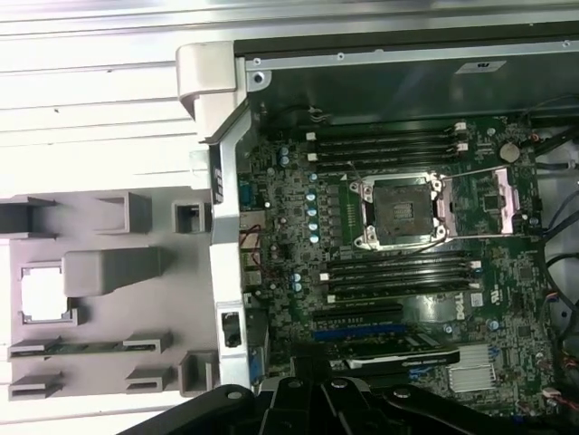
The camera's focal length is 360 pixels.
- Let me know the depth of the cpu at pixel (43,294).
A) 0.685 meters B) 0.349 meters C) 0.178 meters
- B)
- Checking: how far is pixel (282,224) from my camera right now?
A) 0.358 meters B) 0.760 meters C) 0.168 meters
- A)
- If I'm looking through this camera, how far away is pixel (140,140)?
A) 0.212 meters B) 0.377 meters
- B)
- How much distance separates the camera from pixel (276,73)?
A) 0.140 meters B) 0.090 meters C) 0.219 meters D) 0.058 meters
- C)
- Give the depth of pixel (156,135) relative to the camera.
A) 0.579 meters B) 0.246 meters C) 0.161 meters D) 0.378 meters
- D)
